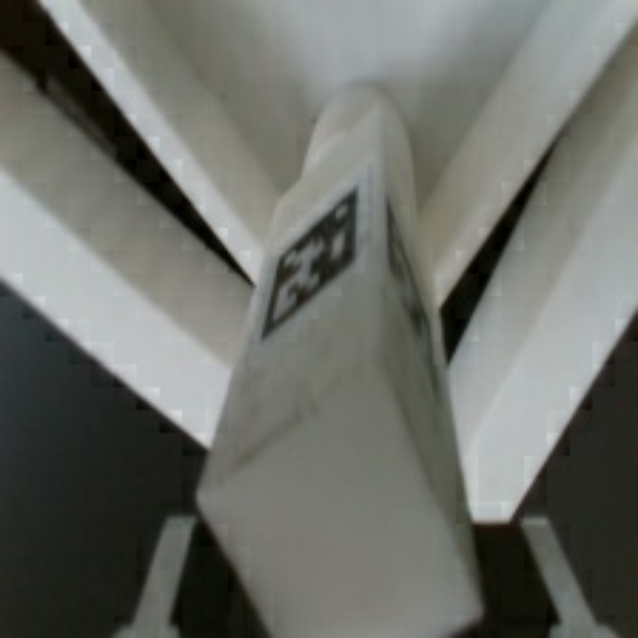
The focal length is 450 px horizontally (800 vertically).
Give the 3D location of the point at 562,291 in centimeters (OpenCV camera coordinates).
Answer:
(6.2, -0.3, 11.7)

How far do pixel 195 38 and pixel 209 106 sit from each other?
1.2cm

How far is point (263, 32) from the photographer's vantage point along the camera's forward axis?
133 millimetres

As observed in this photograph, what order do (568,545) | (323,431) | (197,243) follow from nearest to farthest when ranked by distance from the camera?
(323,431), (197,243), (568,545)

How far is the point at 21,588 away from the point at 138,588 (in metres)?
0.063

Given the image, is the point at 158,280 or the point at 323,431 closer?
the point at 323,431

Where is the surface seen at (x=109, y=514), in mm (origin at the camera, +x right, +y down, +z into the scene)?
(-95, 50, 200)

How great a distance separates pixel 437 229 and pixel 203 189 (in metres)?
0.069

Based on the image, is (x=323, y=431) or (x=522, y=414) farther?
(x=522, y=414)

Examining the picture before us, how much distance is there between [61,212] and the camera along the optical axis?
0.425 ft

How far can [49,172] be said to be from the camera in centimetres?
13.2

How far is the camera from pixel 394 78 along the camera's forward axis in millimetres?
133

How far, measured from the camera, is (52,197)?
0.130 metres

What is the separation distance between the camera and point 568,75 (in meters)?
0.114

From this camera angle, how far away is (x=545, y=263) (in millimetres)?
118

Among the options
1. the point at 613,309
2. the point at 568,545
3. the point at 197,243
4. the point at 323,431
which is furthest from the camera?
the point at 568,545

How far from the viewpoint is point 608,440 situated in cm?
16.2

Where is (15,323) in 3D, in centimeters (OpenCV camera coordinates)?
(-12.0, 0.2, 17.5)

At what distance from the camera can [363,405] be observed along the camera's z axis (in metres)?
0.067

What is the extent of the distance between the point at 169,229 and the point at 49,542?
130 millimetres

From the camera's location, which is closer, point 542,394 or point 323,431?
point 323,431

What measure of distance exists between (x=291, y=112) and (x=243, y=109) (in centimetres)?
1.5

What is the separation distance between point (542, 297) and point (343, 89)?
0.065 meters
